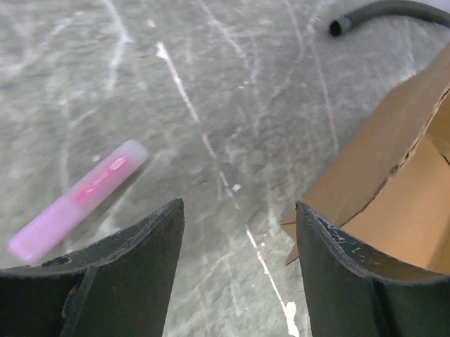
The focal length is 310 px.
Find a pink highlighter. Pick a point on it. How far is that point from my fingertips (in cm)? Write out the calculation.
Where the fingertips would meet: at (239, 206), depth ≈ 14.9 cm
Pink highlighter: at (44, 232), depth ≈ 20.8 cm
Forward = object depth − fingertip depth = 20.8 − 14.9 = 5.9 cm
Right of the fingertips ≈ -13.7 cm
Down from the fingertips ≈ 2.5 cm
Distance = √(forward² + right² + down²) = √(5.9² + (-13.7)² + 2.5²) = 15.1 cm
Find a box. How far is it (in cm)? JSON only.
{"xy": [411, 189], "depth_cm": 37.5}
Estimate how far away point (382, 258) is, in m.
0.081
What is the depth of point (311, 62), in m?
0.418
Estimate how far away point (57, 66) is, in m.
0.268
